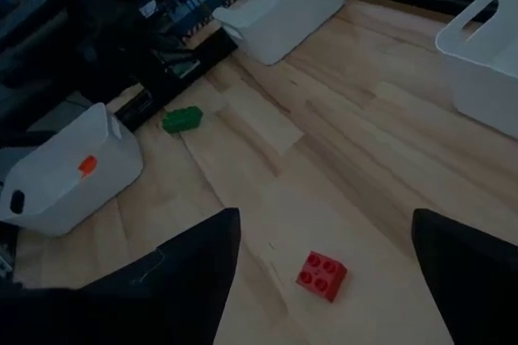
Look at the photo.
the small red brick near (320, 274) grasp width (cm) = 3.7
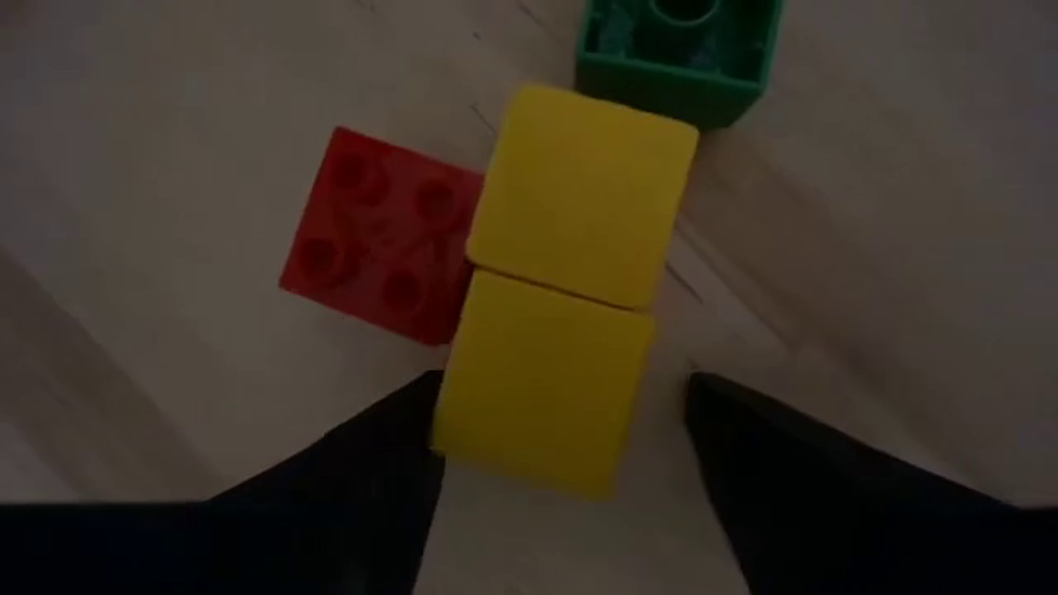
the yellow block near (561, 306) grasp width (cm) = 2.8
